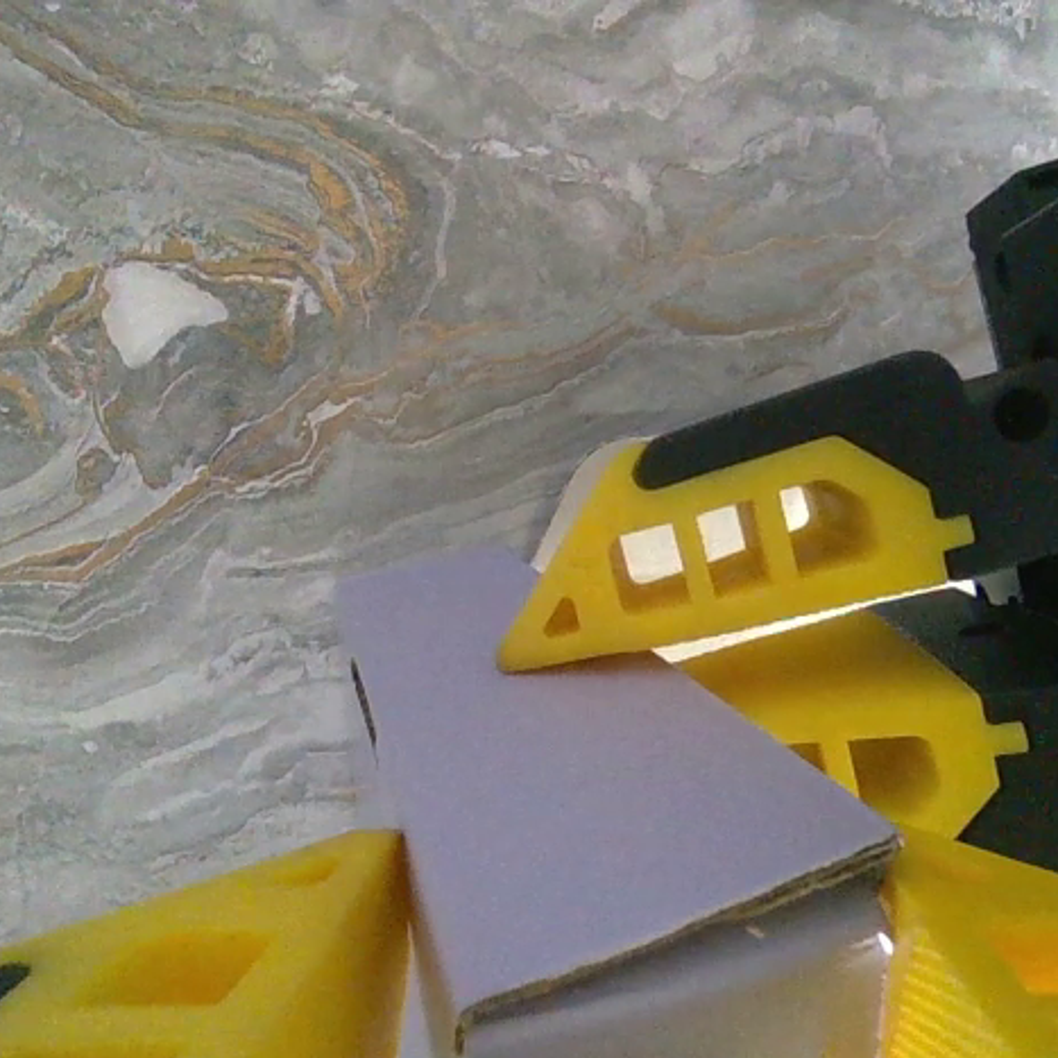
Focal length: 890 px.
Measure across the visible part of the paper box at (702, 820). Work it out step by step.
Actual size ~ 4.7 cm
Edges: (399, 820), (884, 820)
Size in pixels = 884 - 399 = 485 px
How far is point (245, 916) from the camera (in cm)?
7.1
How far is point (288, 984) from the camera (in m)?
0.062
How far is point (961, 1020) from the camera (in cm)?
6.1
